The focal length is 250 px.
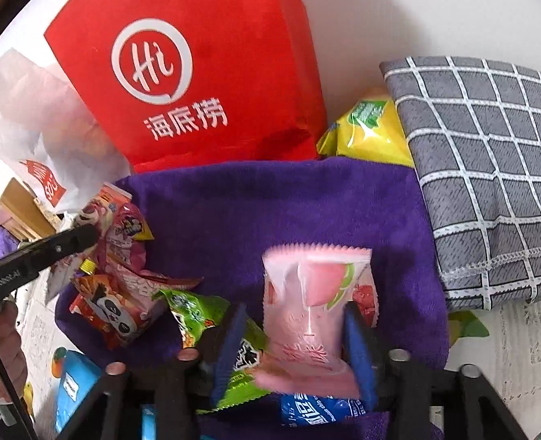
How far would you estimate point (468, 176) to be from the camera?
0.440 ft

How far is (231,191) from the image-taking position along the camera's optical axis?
0.781ft

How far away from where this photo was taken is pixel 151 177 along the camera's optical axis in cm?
26.8

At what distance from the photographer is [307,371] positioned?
0.091m

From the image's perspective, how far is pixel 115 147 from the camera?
28.0 cm

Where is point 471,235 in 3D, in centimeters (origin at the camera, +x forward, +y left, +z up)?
(12.0, -12.5, -0.7)

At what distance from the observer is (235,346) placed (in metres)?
0.089

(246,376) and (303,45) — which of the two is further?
(303,45)

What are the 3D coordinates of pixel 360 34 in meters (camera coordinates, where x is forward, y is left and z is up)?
(0.197, -0.086, 0.198)

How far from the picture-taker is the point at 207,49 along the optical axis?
147 millimetres

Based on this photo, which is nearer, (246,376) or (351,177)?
(246,376)

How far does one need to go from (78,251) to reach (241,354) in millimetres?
152

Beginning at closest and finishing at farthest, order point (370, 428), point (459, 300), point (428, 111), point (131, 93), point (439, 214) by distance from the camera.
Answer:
point (370, 428) < point (459, 300) < point (439, 214) < point (428, 111) < point (131, 93)

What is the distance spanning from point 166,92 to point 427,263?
9.20 inches

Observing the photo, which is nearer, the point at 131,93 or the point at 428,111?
the point at 428,111

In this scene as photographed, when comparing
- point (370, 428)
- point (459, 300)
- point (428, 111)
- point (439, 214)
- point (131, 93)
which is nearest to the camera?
point (370, 428)

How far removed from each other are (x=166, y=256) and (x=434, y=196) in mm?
234

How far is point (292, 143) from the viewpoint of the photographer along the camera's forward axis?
0.209 metres

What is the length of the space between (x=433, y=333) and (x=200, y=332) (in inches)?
4.91

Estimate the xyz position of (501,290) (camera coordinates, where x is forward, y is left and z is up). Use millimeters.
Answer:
(100, -142, -40)

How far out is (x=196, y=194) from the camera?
0.829 feet

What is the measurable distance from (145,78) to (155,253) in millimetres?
167

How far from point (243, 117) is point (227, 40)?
6.8 cm
